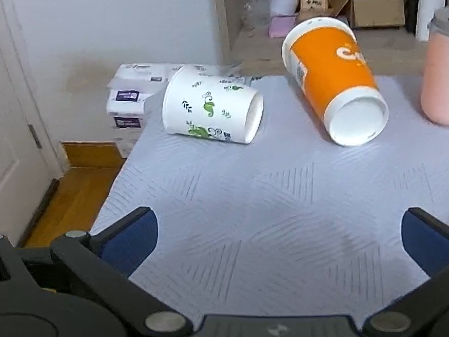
If the robot turned its wrist camera as little as possible so that the white patterned cloth at pixel <296, 194> ended up dead centre, would it turn left or right? Answer: right
If something struck the orange paper cup on its left as seen in the photo, would the orange paper cup move toward the middle or the edge of the frame? Answer: the edge
